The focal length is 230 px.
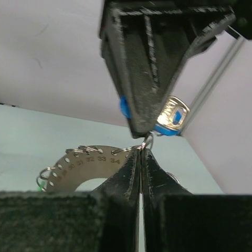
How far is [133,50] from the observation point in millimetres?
155

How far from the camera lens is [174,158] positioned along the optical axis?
78.5cm

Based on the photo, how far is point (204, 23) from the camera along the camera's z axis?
0.548ft

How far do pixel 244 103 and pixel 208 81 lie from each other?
0.185m

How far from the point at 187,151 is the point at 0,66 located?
67.6 cm

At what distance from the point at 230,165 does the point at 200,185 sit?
0.132 meters

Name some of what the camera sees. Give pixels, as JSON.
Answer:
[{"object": "keyring", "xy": [80, 163]}]

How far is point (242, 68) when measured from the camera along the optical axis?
0.764 meters

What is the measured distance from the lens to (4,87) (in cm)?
68.6

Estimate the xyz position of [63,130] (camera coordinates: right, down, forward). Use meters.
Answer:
(-0.177, 0.013, 0.661)

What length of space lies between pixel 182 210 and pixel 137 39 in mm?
144

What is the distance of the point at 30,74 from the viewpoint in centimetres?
68.4

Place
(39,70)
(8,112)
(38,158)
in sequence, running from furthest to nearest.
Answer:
(39,70) → (8,112) → (38,158)

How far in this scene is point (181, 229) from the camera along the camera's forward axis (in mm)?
31

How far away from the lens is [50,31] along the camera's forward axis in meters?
0.625

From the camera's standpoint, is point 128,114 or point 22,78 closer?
point 128,114

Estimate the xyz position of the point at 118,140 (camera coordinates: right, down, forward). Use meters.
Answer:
(-0.023, 0.048, 0.728)

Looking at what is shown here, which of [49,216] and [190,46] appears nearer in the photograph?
[49,216]
